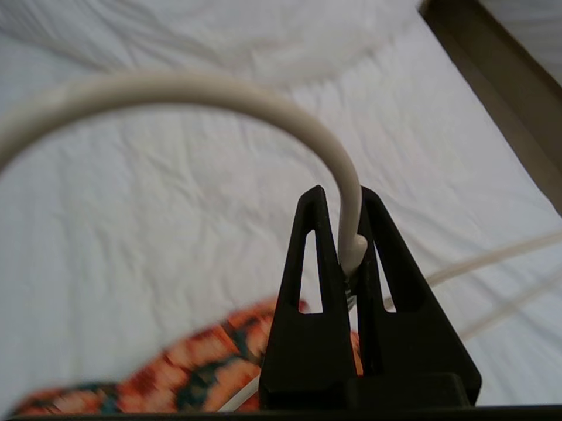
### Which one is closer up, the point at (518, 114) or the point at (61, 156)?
the point at (61, 156)

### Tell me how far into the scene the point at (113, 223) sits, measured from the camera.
73 cm

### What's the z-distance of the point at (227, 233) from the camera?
72 cm

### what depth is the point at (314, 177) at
78 cm

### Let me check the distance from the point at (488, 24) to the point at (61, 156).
182 cm

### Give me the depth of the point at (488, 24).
169 cm

